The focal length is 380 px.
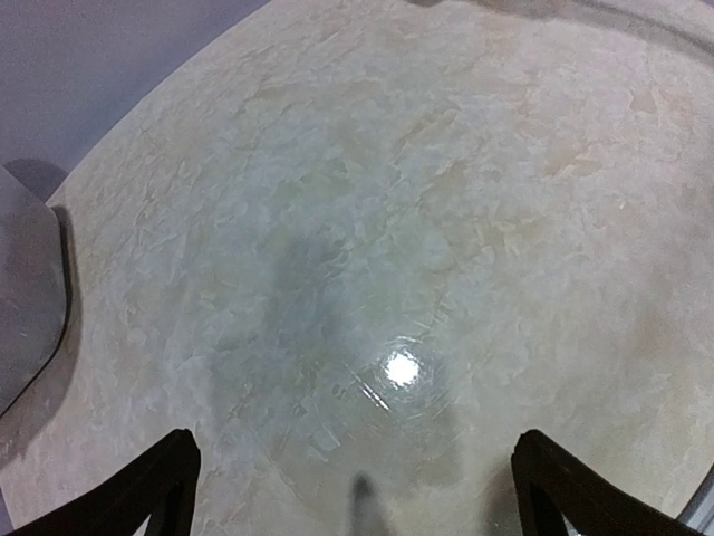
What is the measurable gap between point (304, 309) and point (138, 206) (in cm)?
23.1

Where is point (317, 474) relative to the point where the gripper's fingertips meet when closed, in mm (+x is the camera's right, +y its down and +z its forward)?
(-23, 76, 115)

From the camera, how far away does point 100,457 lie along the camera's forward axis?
245mm

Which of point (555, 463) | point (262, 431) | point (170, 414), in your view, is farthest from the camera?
point (170, 414)

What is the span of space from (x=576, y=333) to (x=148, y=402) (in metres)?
0.308

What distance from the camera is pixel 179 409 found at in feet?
0.810

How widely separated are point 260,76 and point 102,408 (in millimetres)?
375

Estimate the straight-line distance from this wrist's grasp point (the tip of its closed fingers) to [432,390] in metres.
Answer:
0.130

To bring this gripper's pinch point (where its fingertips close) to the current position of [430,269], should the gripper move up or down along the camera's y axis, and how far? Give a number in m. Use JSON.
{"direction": "up", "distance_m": 0.048}

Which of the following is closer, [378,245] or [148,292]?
[378,245]

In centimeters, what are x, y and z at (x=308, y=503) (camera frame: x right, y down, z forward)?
(-2.8, 14.8, 20.1)

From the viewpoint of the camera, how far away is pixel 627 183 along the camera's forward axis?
0.229 metres

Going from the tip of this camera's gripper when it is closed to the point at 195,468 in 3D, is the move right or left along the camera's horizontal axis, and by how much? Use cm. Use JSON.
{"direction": "left", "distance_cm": 4.6}

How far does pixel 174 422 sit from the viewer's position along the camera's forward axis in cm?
24.3

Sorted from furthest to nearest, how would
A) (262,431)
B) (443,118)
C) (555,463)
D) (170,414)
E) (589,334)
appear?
(443,118) → (170,414) → (262,431) → (589,334) → (555,463)

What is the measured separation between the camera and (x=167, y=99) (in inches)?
16.78

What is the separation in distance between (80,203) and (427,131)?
418 millimetres

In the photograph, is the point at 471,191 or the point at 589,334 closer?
the point at 589,334

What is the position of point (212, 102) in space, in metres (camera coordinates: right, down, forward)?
(-0.163, -0.184, 0.390)

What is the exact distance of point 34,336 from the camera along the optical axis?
26.9 centimetres

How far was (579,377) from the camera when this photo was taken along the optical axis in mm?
191

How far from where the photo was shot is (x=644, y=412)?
16.9 centimetres

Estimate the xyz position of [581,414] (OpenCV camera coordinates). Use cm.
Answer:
(13.2, 8.8, 18.2)

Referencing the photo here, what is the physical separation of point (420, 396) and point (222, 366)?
13.9 cm

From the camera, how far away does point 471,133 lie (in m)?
0.280

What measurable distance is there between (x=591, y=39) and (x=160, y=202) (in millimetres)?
476

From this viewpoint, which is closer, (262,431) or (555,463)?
(555,463)
